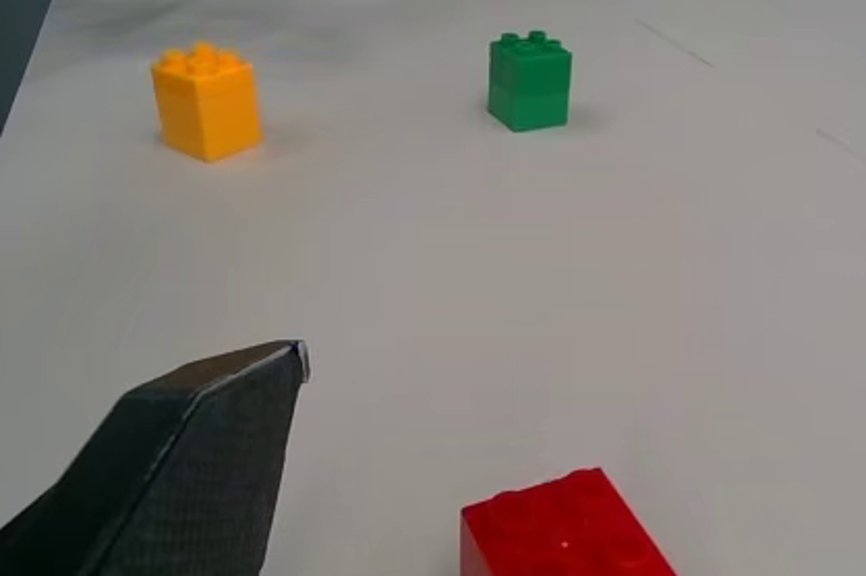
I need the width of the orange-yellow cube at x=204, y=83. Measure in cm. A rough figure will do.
4 centimeters
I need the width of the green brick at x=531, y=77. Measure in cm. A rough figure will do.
4 centimeters
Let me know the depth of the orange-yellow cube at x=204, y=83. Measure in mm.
331 millimeters
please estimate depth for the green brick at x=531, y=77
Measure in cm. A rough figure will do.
38 centimeters
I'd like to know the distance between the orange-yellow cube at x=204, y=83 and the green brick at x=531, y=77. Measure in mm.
144 millimeters
